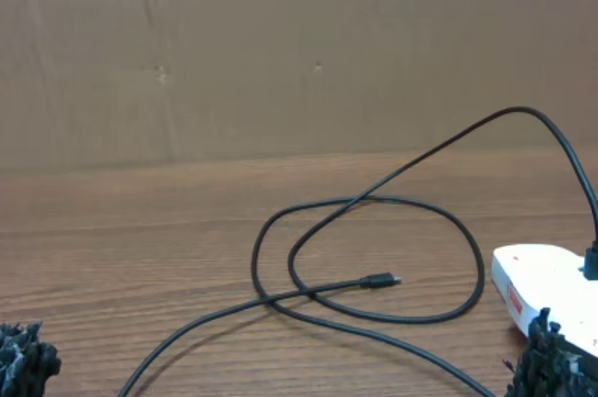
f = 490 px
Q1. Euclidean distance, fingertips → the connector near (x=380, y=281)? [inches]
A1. 12.2 inches

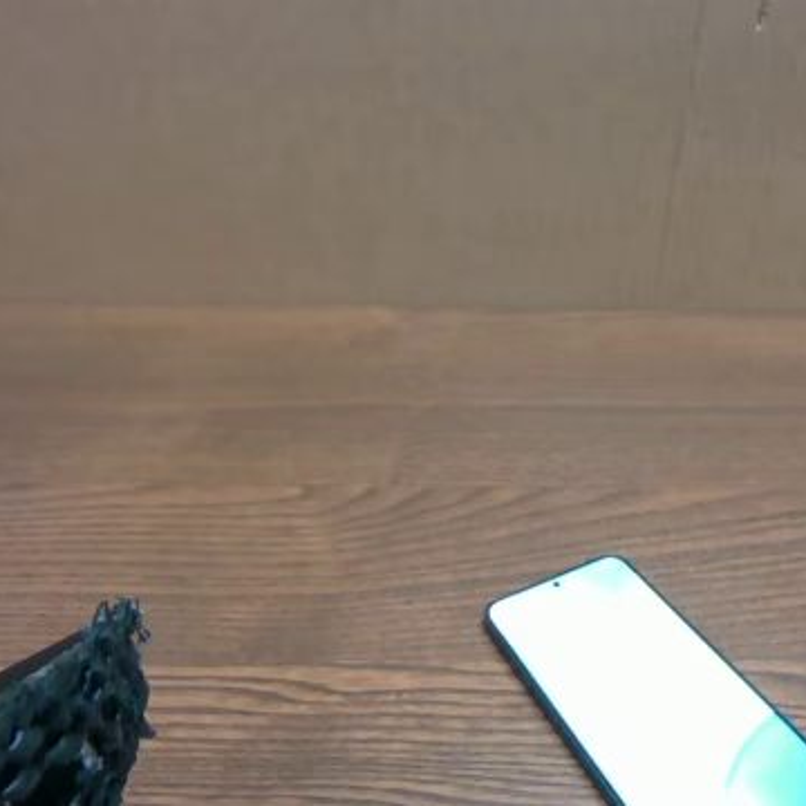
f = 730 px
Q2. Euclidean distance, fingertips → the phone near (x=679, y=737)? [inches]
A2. 8.0 inches

